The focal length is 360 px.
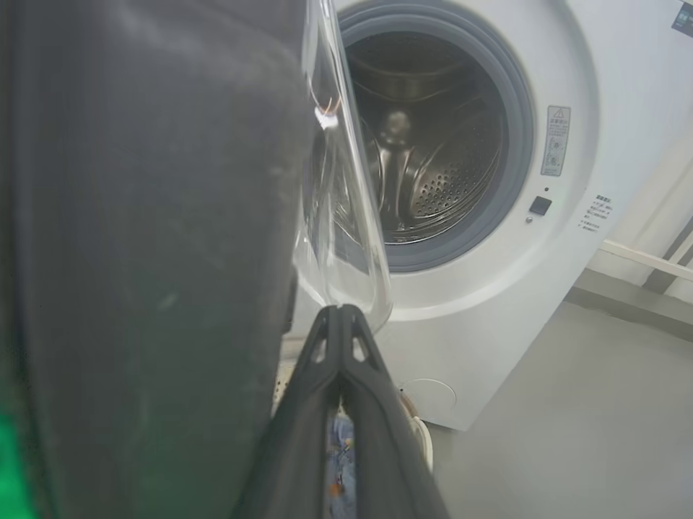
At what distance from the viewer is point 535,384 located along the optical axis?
0.86 meters

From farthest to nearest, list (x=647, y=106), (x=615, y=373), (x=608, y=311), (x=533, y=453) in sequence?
(x=608, y=311) → (x=615, y=373) → (x=533, y=453) → (x=647, y=106)

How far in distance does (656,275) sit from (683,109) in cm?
128.3

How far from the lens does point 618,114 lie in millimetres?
394

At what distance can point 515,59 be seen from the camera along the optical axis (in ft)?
1.25

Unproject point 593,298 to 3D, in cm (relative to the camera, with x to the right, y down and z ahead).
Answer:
(87.1, 13.9, 125.2)

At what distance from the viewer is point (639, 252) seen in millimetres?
1268

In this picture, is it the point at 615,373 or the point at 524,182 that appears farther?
the point at 615,373

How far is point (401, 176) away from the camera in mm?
512

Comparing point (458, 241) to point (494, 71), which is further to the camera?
point (458, 241)

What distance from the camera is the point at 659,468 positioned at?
2.375ft

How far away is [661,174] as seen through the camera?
1.11 metres

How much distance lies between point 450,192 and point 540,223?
12.5cm

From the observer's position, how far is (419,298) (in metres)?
0.55

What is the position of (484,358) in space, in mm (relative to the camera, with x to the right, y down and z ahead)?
(217, 157, 570)

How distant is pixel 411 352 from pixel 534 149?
34.7cm

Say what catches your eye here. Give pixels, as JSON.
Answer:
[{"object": "door", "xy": [103, 253]}]

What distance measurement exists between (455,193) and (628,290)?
1245 millimetres
